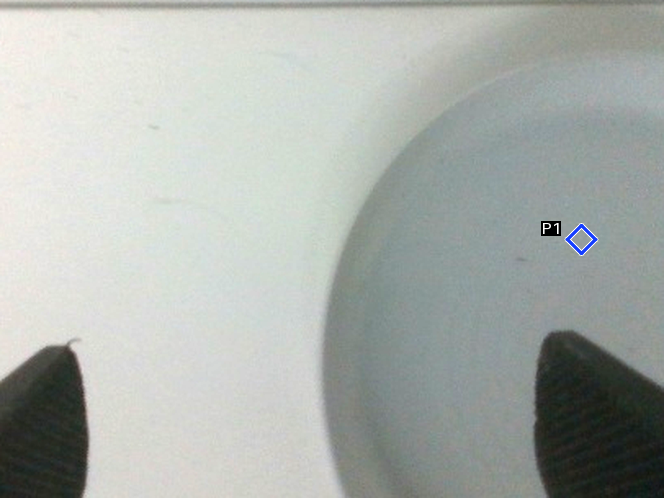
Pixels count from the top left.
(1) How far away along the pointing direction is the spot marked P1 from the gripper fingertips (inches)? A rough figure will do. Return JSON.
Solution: {"value_in": 4}
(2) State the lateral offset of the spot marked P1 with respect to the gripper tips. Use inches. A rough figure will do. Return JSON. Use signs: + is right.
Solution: {"right_in": 3}
